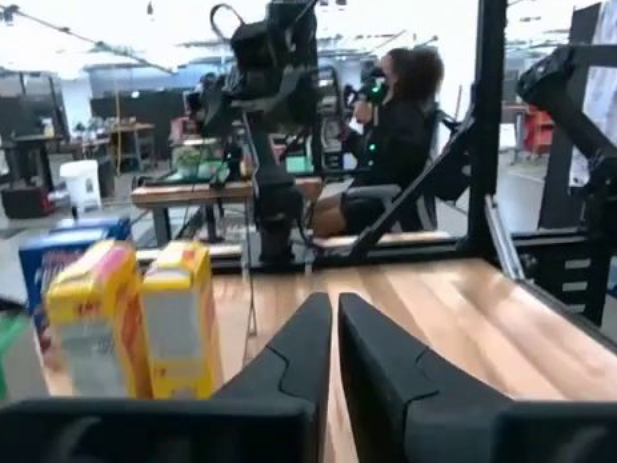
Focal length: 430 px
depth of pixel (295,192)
28.6 inches

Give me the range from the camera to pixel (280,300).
25.6 inches

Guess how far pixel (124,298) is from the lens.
11.9 inches

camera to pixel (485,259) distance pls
30.7 inches

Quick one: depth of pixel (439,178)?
29.8 inches

